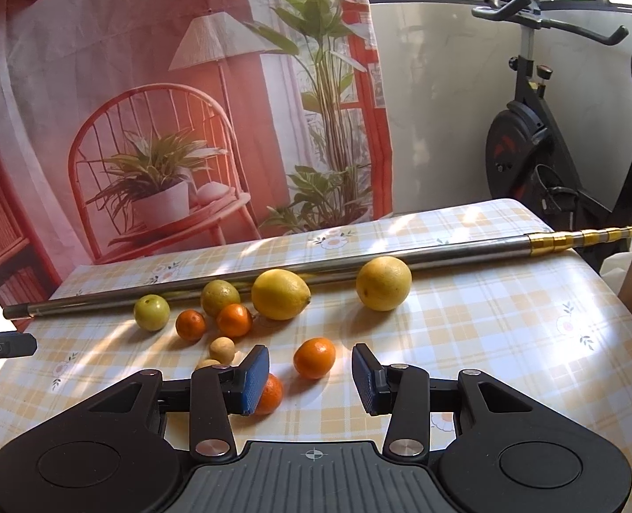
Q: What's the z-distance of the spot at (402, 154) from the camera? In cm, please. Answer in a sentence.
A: The camera is separated from the spot at (402, 154) by 137cm.
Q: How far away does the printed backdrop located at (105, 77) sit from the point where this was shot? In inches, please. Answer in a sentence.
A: The camera sees the printed backdrop located at (105, 77) at a depth of 20in.
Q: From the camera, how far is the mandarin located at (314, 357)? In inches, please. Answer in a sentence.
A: The mandarin located at (314, 357) lies at roughly 11in from the camera.
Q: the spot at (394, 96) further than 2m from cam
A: no
